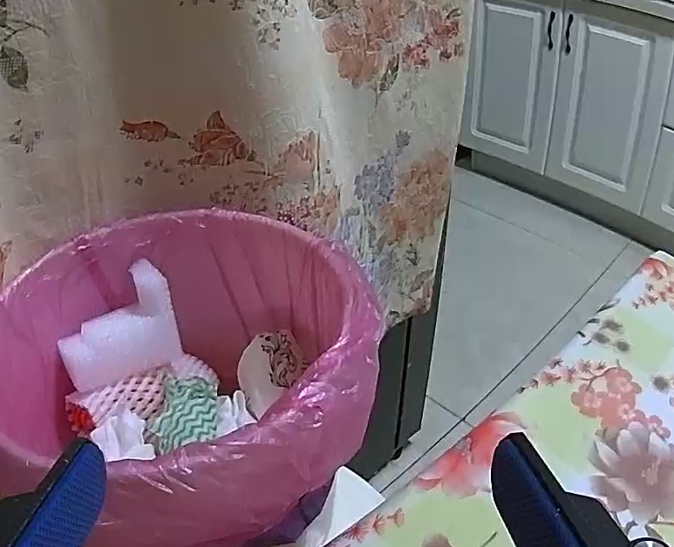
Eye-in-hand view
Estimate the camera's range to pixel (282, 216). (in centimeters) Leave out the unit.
42.1
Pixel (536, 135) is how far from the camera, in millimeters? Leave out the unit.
1734
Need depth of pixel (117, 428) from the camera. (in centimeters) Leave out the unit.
31.7
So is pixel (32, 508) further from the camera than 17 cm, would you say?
no
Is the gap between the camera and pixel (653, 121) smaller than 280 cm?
yes
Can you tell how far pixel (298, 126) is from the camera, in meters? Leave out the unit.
0.397
